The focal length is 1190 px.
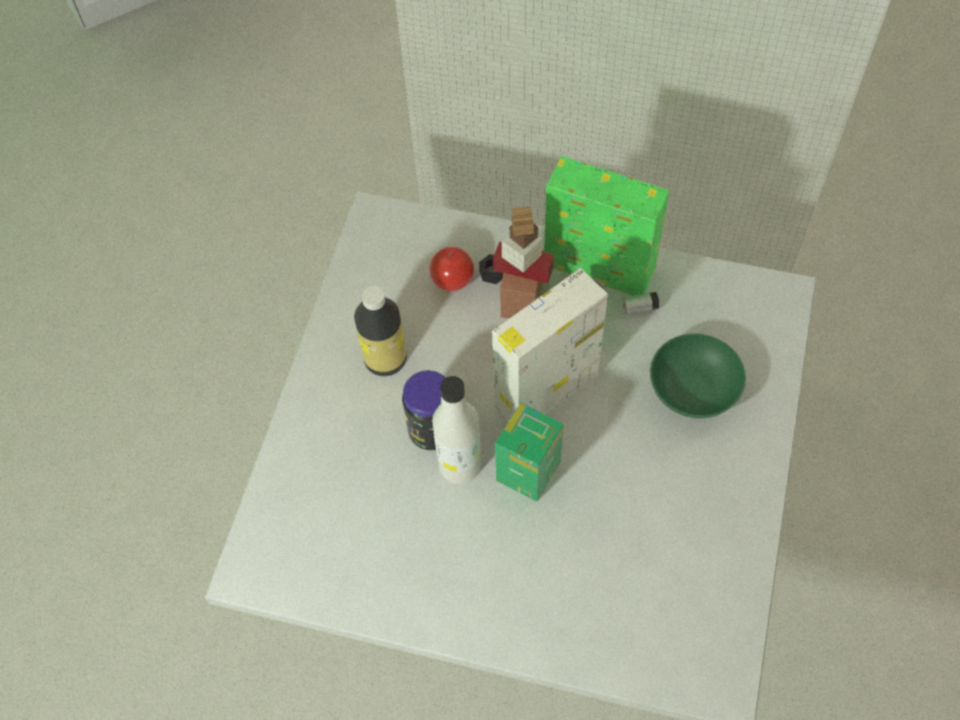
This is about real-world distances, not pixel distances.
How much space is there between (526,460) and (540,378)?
120mm

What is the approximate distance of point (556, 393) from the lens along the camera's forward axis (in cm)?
166.7

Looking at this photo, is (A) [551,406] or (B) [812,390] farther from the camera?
(B) [812,390]

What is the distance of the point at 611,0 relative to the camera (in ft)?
5.96

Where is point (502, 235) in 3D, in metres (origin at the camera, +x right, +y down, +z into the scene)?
(0.035, -0.194, 1.851)

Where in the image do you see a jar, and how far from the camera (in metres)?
[422, 406], 1.575 metres

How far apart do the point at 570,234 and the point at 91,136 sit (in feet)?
5.62

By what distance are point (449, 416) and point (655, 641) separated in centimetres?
39.5

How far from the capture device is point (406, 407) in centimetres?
159.4

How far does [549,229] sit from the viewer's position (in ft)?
5.70

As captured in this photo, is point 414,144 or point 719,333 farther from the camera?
point 414,144

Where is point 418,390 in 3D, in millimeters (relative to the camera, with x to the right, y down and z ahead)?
(-82, 41, 1587)

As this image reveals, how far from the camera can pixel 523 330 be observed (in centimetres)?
151.1

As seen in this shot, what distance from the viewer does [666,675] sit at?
1.51 metres

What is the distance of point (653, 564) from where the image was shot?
1.58 metres

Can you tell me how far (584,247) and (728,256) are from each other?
65.7 cm

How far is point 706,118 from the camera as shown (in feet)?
6.53

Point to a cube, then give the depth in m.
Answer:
(521, 254), 1.646 m
